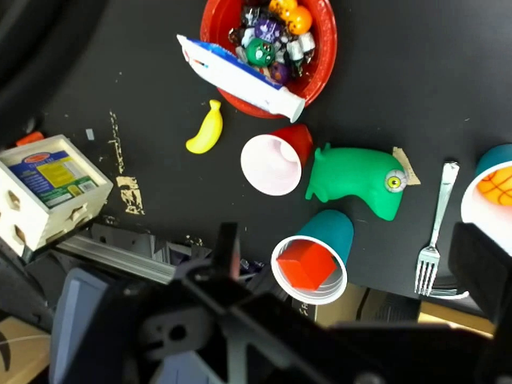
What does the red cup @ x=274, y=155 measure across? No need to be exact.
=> About 89 millimeters.
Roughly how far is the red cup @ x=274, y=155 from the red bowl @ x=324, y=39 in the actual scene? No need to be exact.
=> About 150 millimeters.
